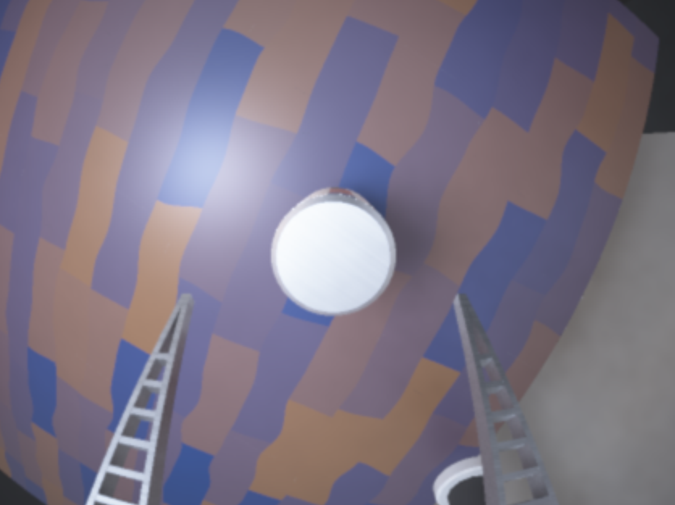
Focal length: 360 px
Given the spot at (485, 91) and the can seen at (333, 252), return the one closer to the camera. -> can seen at (333, 252)
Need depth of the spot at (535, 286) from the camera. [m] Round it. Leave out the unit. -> 0.33
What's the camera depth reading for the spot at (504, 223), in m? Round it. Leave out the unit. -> 0.31
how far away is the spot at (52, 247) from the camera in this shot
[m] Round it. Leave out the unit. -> 0.32
